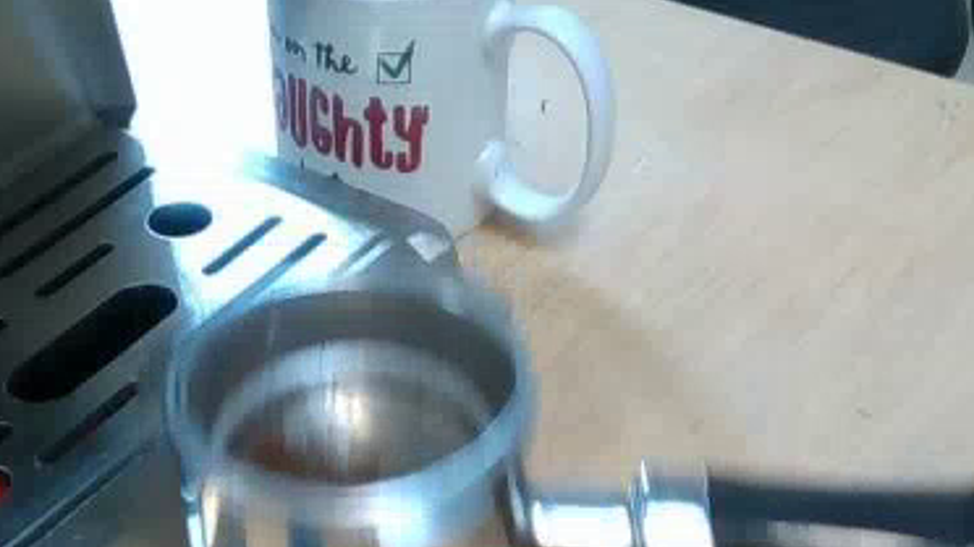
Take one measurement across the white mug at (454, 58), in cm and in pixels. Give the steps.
Actual span ≈ 10.7 cm
Edge pixels: (273, 72), (599, 47)
Span in the image = √((599 − 273)² + (72 − 47)²) = 327 px
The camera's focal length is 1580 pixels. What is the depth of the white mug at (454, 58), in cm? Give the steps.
Distance from the camera = focal length × actual span ÷ span in the image = 1580 × 10.7 ÷ 327 = 51.7 cm
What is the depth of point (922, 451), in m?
0.467
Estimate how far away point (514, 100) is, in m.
0.619
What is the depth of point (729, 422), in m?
0.477
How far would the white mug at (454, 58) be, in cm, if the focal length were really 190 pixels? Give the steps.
Distance from the camera = focal length × actual span ÷ span in the image = 190 × 10.7 ÷ 327 = 6.2 cm
